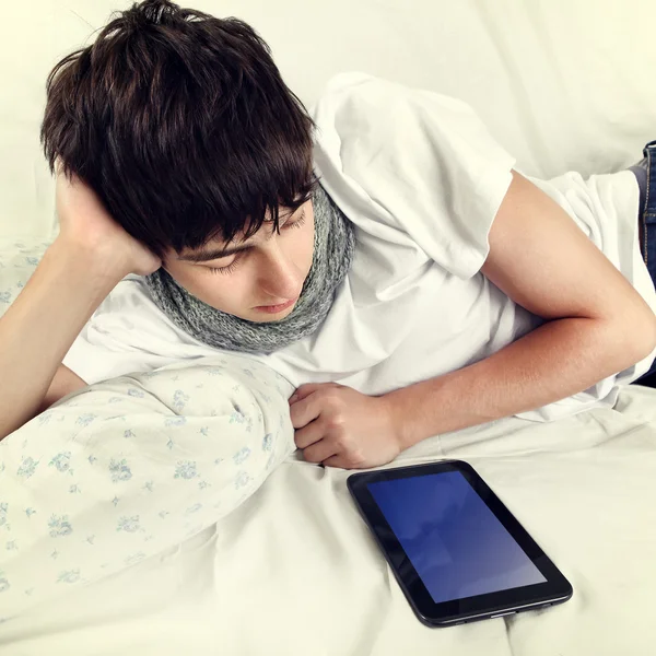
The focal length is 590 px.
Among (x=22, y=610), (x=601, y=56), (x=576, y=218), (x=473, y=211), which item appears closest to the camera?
(x=22, y=610)

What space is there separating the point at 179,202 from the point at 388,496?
1.12 feet

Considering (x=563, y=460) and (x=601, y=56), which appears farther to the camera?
(x=601, y=56)

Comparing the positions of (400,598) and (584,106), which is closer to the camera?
(400,598)

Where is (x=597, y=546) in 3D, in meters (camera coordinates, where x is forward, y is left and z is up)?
(0.52, -0.24, -0.19)

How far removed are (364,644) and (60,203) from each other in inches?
18.5

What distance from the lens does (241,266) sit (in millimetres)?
543

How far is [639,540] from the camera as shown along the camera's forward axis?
0.53m

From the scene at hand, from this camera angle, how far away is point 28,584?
46cm

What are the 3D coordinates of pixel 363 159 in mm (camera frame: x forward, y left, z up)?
(654, -39, 187)

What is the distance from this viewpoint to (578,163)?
1.05 meters

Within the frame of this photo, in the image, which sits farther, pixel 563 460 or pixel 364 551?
pixel 563 460

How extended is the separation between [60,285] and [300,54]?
0.62 metres

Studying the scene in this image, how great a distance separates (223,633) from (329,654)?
8 centimetres

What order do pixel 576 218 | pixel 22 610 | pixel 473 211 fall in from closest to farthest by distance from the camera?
pixel 22 610 → pixel 473 211 → pixel 576 218

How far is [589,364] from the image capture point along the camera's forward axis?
2.19ft

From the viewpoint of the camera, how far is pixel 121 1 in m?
0.96

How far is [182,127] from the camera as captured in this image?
0.46m

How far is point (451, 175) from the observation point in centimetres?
63

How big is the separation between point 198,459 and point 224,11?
78cm

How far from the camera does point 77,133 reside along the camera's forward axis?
496 millimetres

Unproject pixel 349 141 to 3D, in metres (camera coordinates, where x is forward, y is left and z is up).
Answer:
(0.67, -0.02, 0.21)

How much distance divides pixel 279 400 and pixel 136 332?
0.20m
